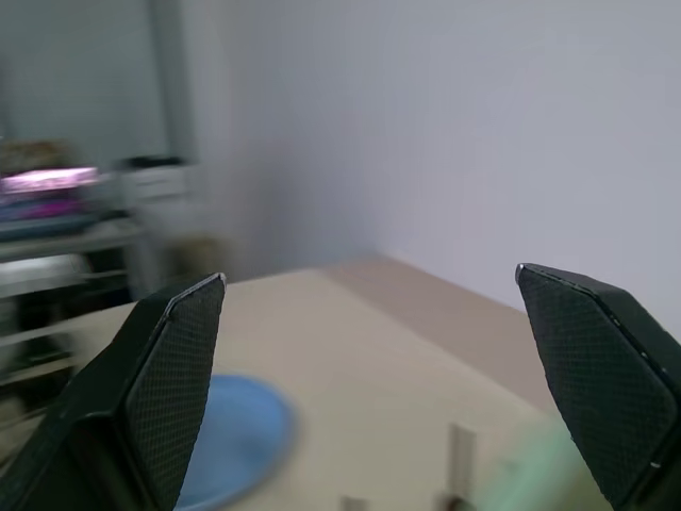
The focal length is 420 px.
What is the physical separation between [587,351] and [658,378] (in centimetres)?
1.5

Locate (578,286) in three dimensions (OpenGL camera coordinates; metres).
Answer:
(0.046, -0.006, -0.079)

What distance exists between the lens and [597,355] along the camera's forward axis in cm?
7.3

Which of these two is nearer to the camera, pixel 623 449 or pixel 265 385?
pixel 623 449

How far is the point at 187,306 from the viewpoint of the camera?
77 mm

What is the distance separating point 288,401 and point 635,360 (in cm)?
46.7

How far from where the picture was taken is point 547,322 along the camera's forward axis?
9.0 cm

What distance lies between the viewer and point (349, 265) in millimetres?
929

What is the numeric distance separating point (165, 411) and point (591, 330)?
0.243 feet

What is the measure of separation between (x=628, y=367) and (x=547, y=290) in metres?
0.03

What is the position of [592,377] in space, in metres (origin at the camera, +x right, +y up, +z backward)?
(0.046, -0.022, -0.074)

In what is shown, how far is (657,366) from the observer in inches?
2.39

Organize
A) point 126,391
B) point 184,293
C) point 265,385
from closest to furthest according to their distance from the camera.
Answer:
point 126,391
point 184,293
point 265,385

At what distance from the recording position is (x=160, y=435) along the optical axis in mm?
66

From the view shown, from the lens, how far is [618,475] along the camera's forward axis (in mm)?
69

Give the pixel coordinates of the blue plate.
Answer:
(238, 438)

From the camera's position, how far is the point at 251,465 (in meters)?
0.39
